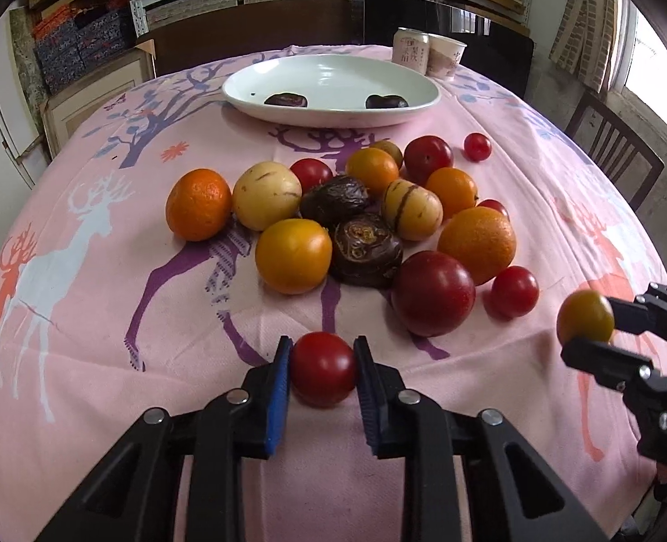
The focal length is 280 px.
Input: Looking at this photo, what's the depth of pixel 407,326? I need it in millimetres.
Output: 125 millimeters.
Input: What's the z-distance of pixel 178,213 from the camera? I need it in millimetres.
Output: 139 millimeters.
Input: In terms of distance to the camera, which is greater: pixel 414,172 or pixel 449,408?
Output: Pixel 414,172.
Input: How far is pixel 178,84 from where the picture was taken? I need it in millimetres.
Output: 360 millimeters.
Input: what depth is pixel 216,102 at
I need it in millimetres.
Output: 286 millimeters.
